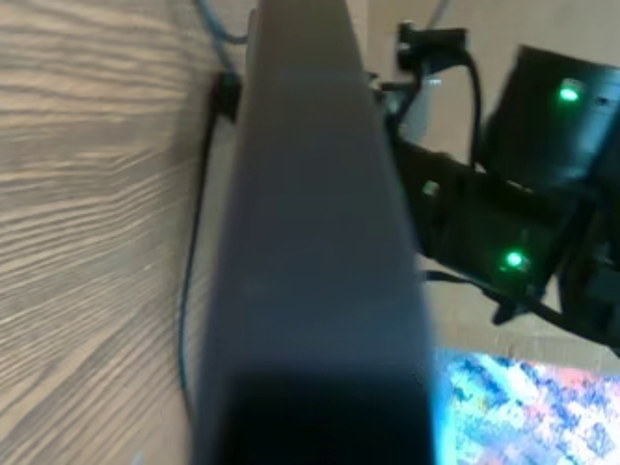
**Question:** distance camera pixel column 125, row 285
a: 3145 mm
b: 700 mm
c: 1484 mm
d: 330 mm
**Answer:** d

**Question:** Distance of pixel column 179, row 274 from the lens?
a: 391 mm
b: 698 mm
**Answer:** a

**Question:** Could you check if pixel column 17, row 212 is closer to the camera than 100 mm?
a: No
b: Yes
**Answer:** a

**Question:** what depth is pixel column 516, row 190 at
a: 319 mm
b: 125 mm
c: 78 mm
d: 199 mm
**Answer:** a

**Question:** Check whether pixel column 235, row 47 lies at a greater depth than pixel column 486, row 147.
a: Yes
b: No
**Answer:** a

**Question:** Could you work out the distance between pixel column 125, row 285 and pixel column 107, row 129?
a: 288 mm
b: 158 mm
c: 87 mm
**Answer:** c

